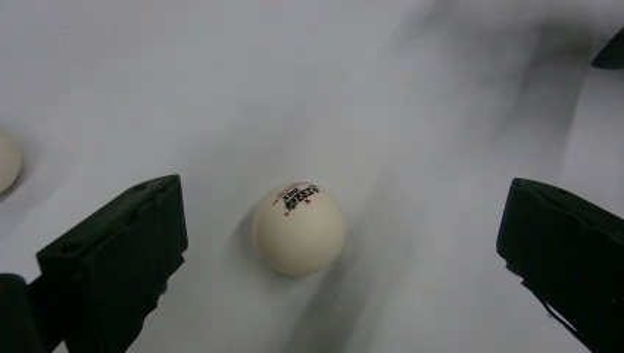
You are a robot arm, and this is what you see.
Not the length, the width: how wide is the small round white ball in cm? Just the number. 3.7
